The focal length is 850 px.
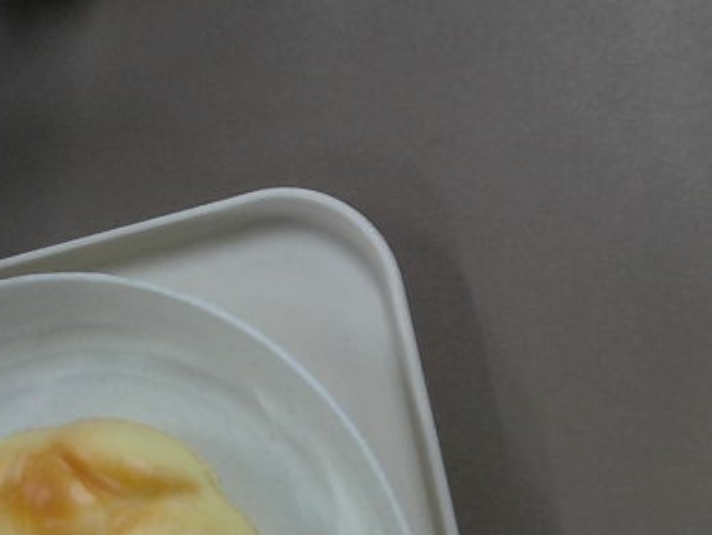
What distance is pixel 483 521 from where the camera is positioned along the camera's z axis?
0.732ft

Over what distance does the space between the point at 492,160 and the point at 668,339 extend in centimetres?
6.6

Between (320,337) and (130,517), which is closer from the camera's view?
(130,517)

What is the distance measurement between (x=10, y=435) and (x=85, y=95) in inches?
4.15

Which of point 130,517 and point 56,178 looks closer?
point 130,517

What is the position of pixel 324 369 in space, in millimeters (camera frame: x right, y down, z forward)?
(-9, 28, 236)

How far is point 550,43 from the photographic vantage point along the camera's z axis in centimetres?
24.1

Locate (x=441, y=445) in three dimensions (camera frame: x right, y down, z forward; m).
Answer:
(0.023, 0.048, 0.228)

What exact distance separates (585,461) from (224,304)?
10.7 cm

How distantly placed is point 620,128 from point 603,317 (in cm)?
5.1

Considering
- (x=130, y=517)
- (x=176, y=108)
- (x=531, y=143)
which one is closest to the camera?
(x=130, y=517)

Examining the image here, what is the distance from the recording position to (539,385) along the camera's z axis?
22.6cm

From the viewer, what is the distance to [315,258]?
24.1 centimetres

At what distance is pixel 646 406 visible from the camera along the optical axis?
221 millimetres

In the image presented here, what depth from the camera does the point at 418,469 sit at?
227 mm

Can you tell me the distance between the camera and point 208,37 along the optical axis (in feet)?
0.852

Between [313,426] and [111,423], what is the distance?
0.055 meters

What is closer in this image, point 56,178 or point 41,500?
point 41,500

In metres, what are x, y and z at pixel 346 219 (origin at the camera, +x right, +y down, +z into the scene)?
(-0.003, -0.013, 0.231)

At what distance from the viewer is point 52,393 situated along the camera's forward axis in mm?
247

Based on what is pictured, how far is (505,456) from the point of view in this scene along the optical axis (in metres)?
0.225

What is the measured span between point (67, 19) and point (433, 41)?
0.116m

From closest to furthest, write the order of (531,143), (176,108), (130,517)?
(130,517), (531,143), (176,108)
